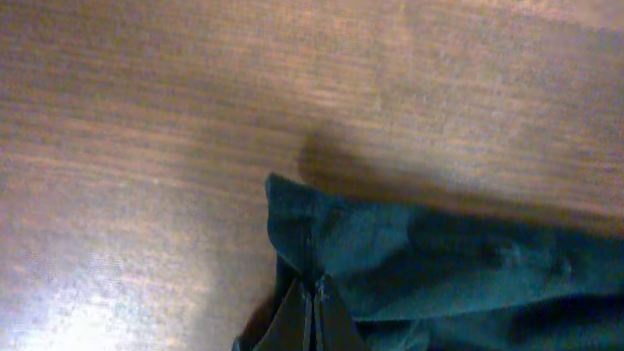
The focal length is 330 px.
Point to a dark cloth. -> column 449, row 257
